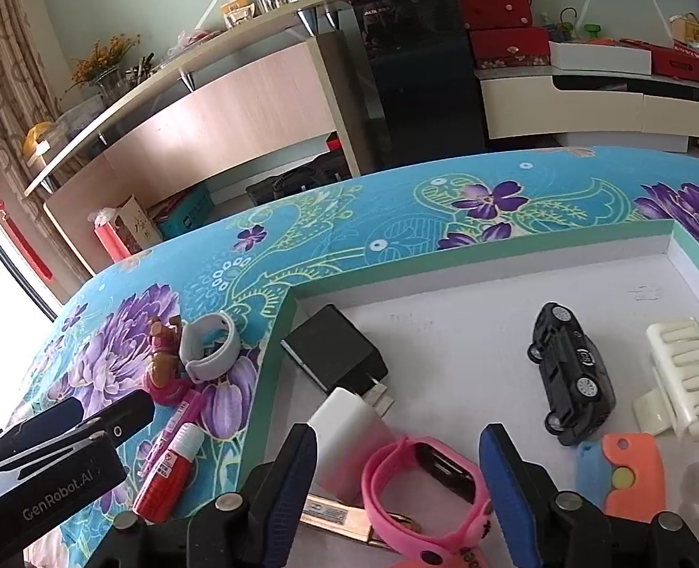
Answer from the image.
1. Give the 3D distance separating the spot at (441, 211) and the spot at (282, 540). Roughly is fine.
~0.29 metres
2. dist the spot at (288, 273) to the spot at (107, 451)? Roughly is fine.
Just about 0.23 metres.
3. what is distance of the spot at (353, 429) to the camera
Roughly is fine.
Around 0.15 metres.
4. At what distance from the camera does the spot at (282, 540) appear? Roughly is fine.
It's roughly 0.07 metres from the lens.
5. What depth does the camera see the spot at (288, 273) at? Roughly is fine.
I'd estimate 0.32 metres.
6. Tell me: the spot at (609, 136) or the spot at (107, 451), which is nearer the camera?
I'd say the spot at (107, 451).
